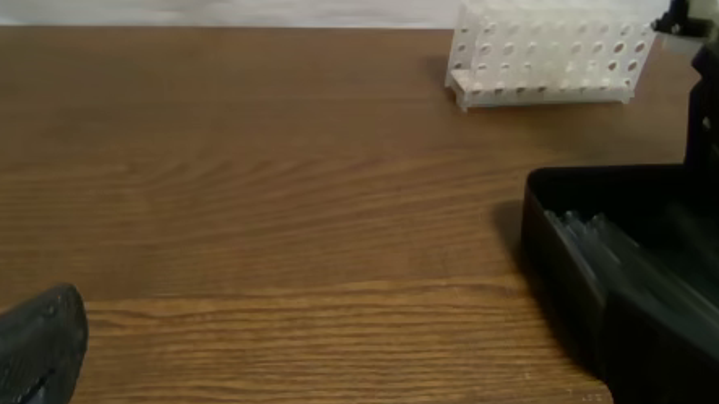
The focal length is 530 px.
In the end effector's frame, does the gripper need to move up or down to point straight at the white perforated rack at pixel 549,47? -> To aim directly at the white perforated rack at pixel 549,47, the end effector must shift, in its own frame, down.
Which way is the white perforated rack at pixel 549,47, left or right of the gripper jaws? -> The lateral correction needed for the white perforated rack at pixel 549,47 is to the right.
